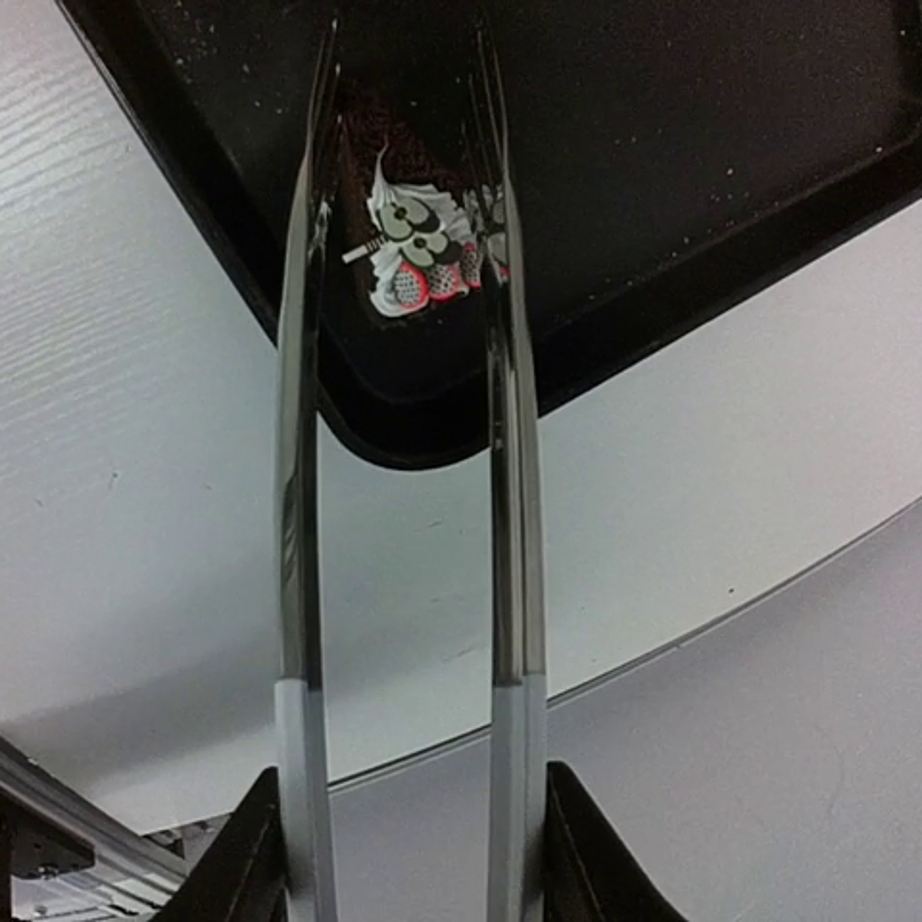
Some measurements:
1. For the fingers to point straight at the small cake at pixel (x=419, y=250), how much horizontal and vertical travel is needed?
0.2cm to the right, then 6.3cm up.
2. In a straight line, how far is the black tray at pixel (x=742, y=116) from the fingertips?
25.2cm.
3. please estimate depth for the small cake at pixel (x=419, y=250)
17.2cm.
